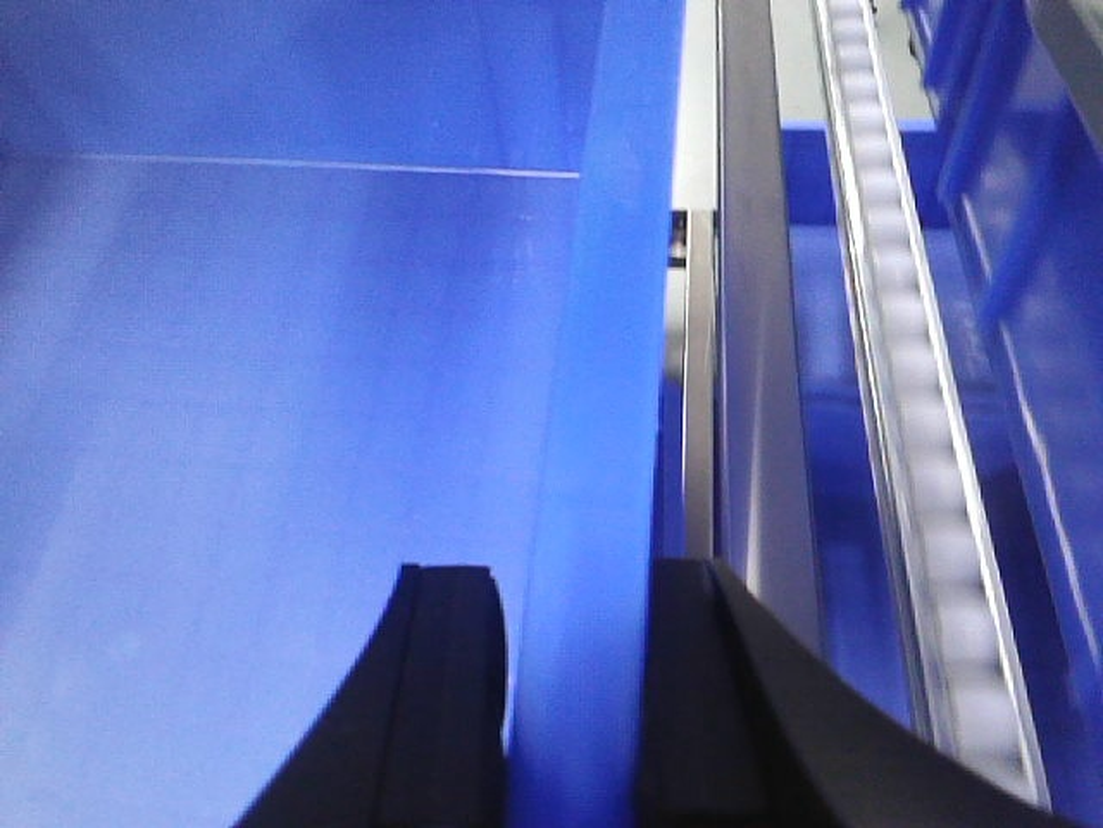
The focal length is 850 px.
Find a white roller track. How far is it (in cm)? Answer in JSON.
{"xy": [967, 673], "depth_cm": 34.3}
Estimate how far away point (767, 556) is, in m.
0.324
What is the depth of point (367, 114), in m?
0.320
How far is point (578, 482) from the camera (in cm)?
11.3
